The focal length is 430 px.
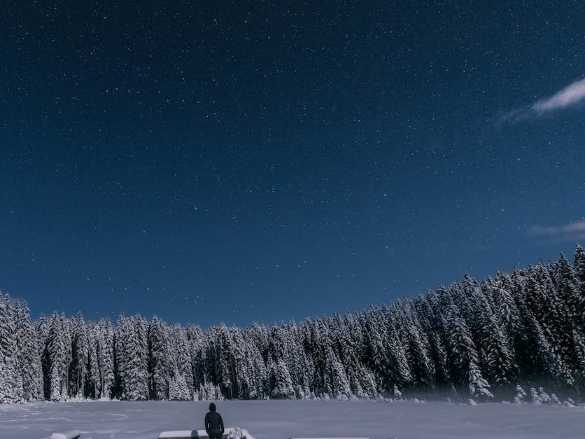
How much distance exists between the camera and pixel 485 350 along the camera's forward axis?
58.6 metres

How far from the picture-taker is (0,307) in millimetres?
59077

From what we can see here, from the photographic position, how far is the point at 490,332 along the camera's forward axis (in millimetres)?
57749

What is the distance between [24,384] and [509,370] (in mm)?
71530

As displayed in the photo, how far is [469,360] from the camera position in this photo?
193ft

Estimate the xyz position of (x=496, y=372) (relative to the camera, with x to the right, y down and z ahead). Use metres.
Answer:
(25.33, 19.18, 56.87)

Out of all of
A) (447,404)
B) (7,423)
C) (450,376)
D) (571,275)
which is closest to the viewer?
(7,423)

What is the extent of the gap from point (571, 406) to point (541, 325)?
20159 millimetres

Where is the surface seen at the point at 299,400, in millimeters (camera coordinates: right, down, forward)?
(865, 32197, 76465)

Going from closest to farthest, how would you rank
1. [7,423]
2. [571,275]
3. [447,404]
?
[7,423] < [447,404] < [571,275]

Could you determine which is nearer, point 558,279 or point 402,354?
point 558,279

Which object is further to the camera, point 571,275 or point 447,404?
point 571,275

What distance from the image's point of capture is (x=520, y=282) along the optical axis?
7035 cm

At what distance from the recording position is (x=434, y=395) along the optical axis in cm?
7553

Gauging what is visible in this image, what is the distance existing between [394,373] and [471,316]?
18748mm

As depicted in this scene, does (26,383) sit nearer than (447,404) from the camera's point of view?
No

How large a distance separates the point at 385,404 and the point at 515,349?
65.4 feet

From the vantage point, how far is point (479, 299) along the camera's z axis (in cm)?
6220

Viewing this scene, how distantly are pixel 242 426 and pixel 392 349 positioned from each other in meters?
59.0

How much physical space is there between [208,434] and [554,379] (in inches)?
2193

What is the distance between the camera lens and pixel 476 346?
63.7 m

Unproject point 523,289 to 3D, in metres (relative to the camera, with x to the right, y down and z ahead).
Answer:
(32.95, 10.08, 65.79)

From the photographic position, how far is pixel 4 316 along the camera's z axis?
5859cm
